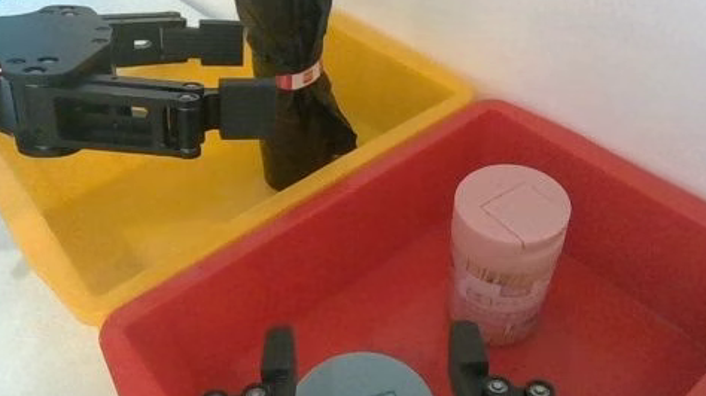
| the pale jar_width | 4.6 cm. |
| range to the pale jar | 24.0 cm. |
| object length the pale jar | 8.6 cm. |
